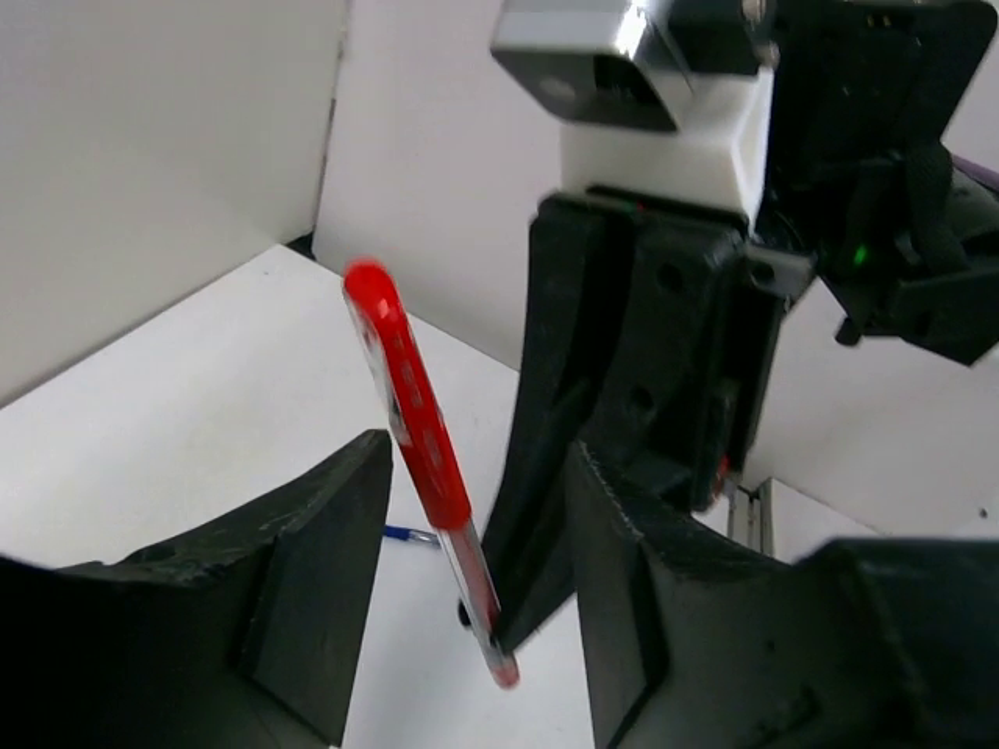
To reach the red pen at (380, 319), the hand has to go left.
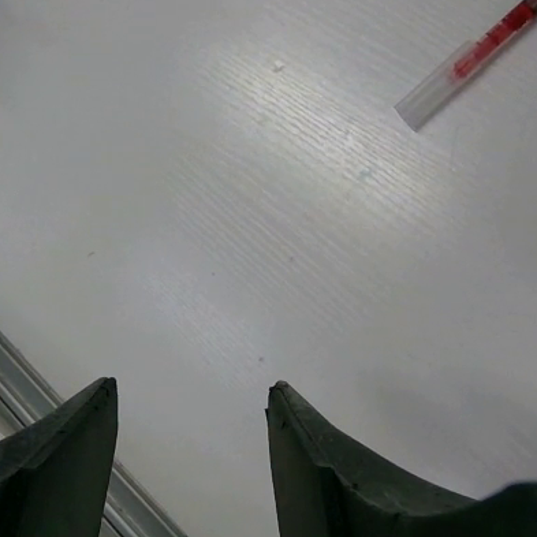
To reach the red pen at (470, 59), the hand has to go right.
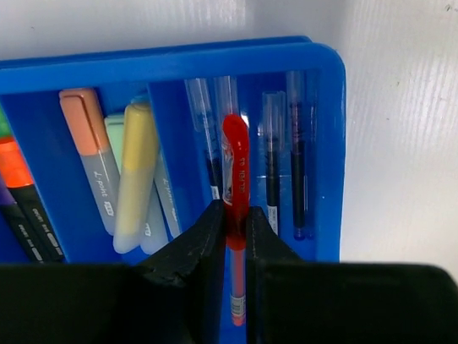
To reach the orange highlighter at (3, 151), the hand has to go left.
